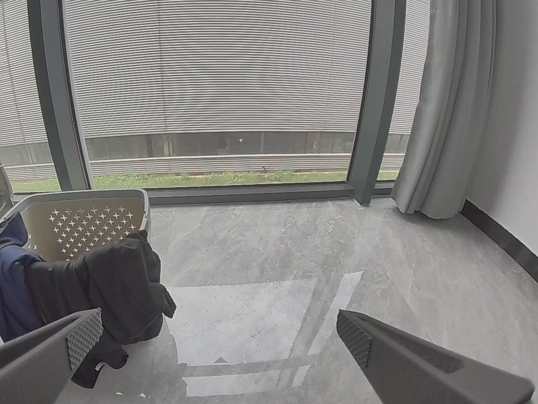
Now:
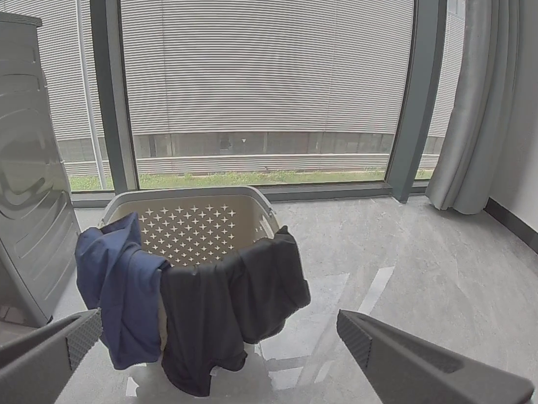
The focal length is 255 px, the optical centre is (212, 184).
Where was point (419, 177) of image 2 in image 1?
[382, 178]
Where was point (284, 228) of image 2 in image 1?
[138, 233]
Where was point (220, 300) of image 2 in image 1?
[75, 297]
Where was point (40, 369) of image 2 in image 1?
on the gripper
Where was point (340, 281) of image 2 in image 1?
[261, 289]
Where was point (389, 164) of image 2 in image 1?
[351, 164]
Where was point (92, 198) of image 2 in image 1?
hidden
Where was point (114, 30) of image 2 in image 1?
[54, 40]
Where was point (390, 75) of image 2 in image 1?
[346, 69]
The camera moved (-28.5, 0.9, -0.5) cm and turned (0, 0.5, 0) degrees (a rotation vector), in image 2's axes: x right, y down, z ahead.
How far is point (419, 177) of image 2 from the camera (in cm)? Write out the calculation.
Same point in image 1: (382, 178)
Lens distortion: too large to triangulate
Depth by eye ≈ 134.2 cm
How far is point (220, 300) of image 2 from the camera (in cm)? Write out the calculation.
Same point in image 1: (75, 297)
Lens distortion: too large to triangulate
Depth by eye ≈ 43.8 cm
